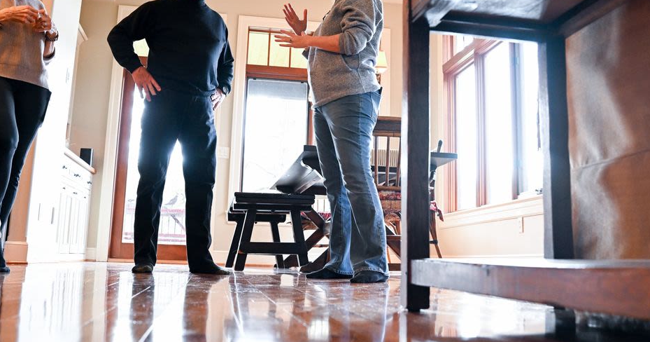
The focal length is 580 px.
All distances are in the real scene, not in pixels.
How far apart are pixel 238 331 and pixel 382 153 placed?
9.76 feet

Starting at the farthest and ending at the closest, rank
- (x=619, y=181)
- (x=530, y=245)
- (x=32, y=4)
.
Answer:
(x=530, y=245) > (x=32, y=4) > (x=619, y=181)

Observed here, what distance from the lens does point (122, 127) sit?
19.4 feet

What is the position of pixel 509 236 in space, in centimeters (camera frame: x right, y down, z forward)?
(148, 53, 470)

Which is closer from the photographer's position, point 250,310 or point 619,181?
point 250,310

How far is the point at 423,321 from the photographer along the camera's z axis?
83 centimetres

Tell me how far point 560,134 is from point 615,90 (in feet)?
0.54

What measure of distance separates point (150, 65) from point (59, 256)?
107 inches

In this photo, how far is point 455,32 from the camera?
3.64 ft

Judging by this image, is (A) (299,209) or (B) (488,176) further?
(B) (488,176)

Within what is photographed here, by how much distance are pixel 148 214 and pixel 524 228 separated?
3149 millimetres

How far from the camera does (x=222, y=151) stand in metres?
5.97

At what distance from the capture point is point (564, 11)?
3.70 ft

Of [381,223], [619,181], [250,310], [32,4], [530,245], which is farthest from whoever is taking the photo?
[530,245]

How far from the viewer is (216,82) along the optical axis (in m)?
2.43

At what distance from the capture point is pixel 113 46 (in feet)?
7.62

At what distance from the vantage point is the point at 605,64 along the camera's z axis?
1076 millimetres

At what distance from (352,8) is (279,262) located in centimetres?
241

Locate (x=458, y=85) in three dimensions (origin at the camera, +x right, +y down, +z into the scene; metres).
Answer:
(1.44, -0.92, 6.30)

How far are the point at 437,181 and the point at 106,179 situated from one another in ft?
11.5

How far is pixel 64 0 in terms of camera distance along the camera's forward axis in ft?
13.1

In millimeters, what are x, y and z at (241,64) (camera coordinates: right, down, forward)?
(-896, -1130, 6129)

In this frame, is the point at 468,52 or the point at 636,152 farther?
the point at 468,52
